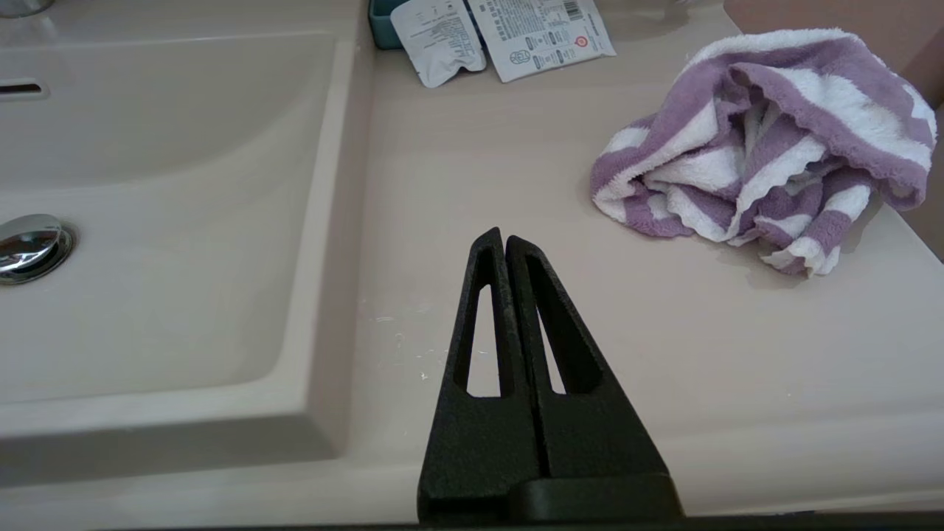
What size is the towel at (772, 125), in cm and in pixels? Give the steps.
Physical size ≈ 13.4 cm
Edge pixels: (741, 244), (799, 29)
Apparent size = √((799 − 741)² + (244 − 29)²) = 223 px
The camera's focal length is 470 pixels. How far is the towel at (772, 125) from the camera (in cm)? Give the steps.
Depth = focal length × physical size ÷ apparent size = 470 × 13.4 ÷ 223 = 28.2 cm
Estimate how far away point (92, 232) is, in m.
0.395
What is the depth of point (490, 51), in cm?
40.2
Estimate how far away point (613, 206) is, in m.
0.307
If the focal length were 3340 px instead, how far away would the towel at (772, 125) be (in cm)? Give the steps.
Depth = focal length × physical size ÷ apparent size = 3340 × 13.4 ÷ 223 = 200.7 cm
